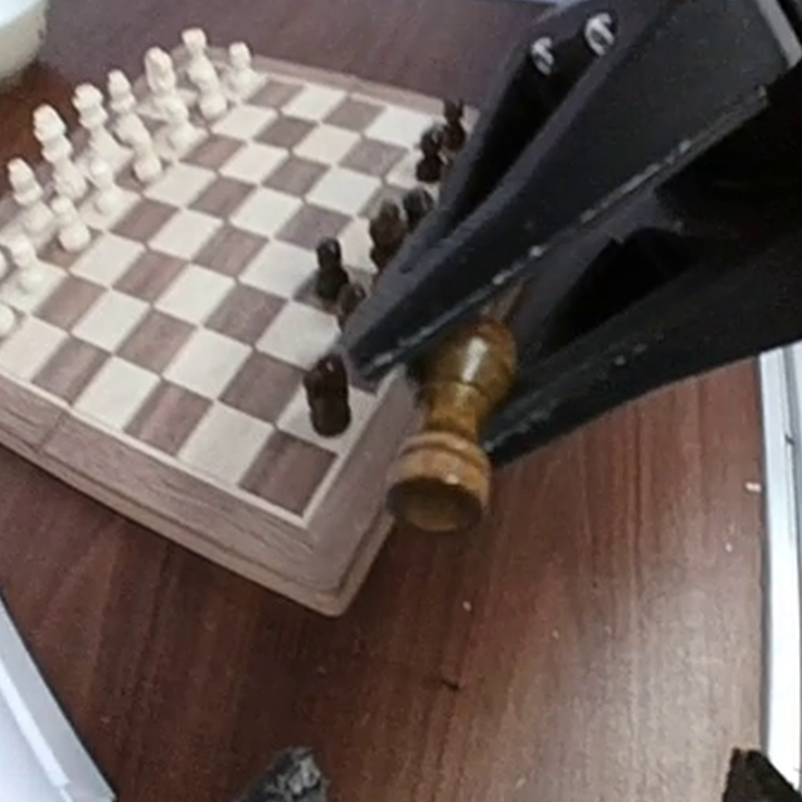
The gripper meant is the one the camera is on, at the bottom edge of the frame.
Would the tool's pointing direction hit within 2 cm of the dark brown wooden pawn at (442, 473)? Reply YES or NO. NO
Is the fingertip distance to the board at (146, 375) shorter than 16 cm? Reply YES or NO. NO
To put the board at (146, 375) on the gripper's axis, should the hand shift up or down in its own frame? down
